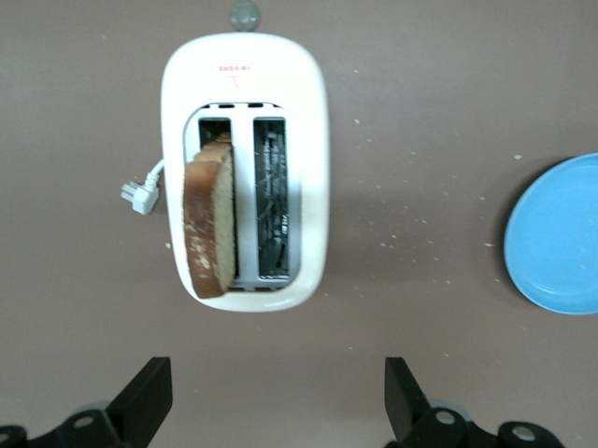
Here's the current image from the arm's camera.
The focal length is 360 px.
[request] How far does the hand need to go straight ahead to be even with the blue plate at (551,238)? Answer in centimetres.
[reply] Looks like 28.0 centimetres.
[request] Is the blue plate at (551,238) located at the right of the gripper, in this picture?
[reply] Yes.
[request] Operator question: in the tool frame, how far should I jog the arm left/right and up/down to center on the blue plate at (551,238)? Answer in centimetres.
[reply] It's 31.6 centimetres to the right and 2.5 centimetres up in the gripper's frame.
